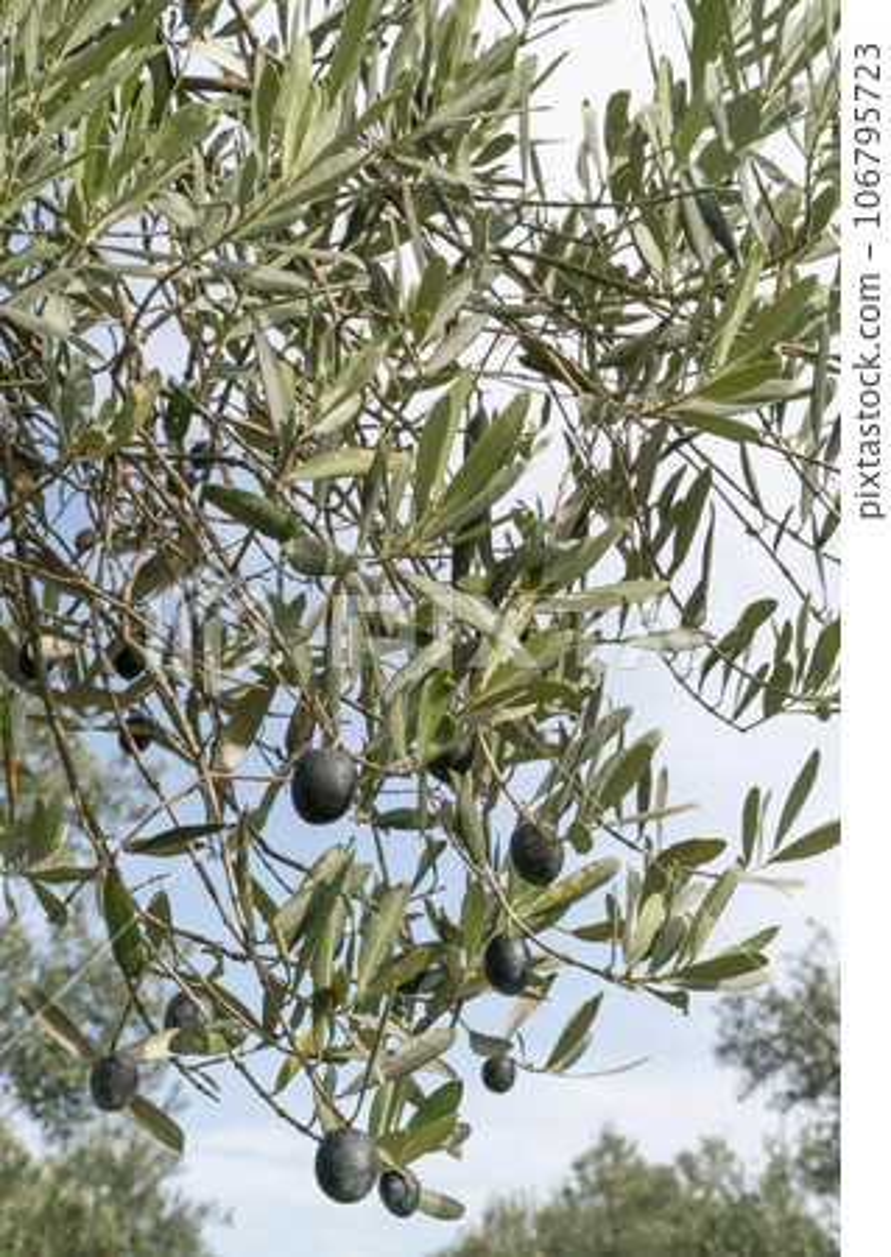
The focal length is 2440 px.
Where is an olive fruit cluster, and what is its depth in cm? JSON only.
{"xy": [361, 1174], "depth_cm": 70.6}
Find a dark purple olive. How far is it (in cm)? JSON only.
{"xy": [322, 786], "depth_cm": 70.4}
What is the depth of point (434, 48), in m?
0.81
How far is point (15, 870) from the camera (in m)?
0.89
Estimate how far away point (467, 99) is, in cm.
79.0
